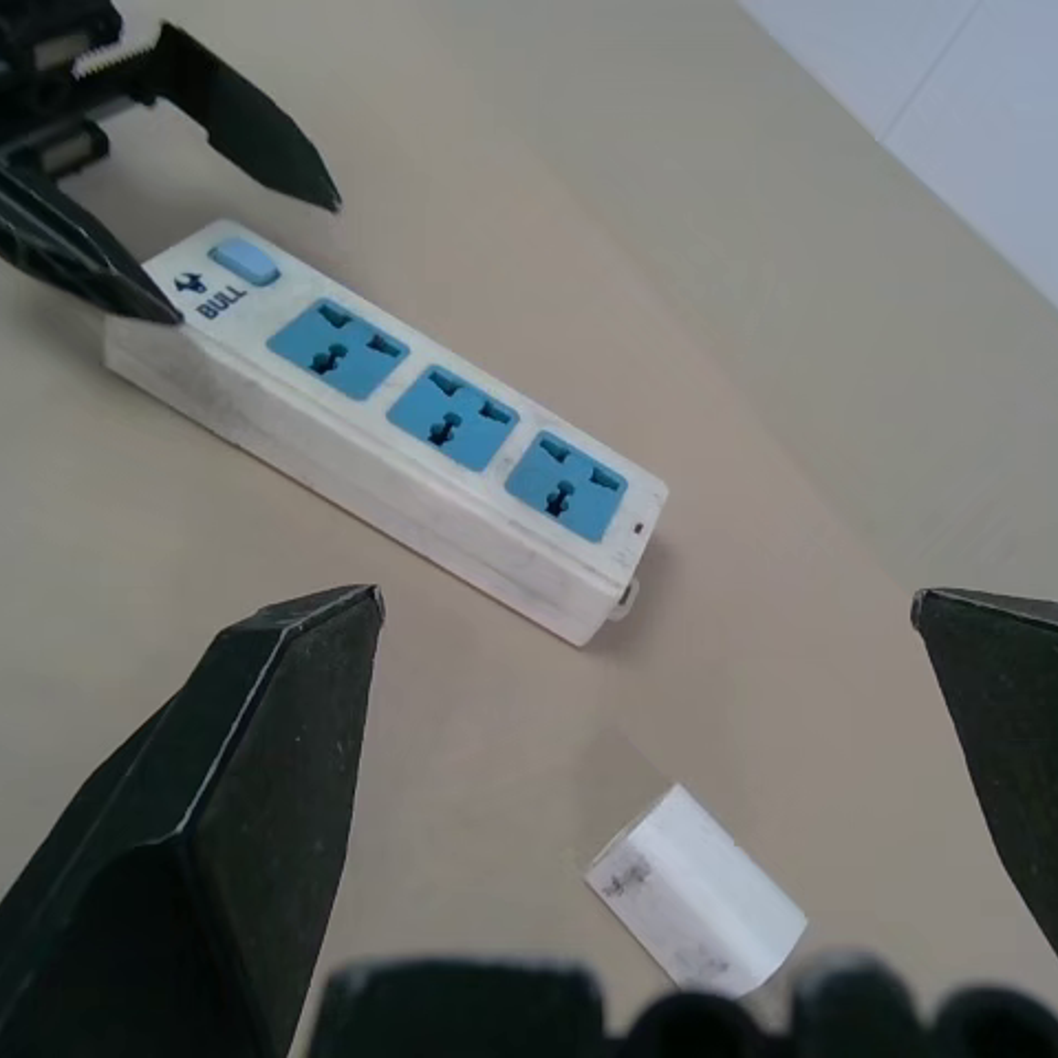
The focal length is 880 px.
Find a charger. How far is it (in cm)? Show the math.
Pixel: (695, 904)
Opposite edges: (626, 828), (768, 977)
Size in pixels = √((768 - 626)² + (977 - 828)²) = 206 px
Physical size ≈ 4.6 cm
Depth = focal length × physical size / size in pixels = 880 × 4.6 / 206 = 19.7 cm
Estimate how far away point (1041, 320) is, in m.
0.623
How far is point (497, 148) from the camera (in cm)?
43.7
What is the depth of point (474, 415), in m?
0.275
